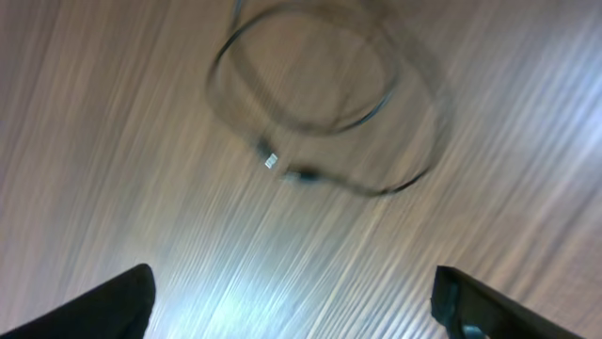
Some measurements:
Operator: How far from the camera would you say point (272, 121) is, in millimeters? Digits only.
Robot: 278
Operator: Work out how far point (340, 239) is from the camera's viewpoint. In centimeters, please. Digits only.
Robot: 27.7
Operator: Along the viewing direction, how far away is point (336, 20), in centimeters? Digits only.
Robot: 25.5
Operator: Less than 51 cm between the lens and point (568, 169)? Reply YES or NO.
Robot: YES
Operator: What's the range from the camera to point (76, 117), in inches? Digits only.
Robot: 12.8
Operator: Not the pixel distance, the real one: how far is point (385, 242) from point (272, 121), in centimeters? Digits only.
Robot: 14.7
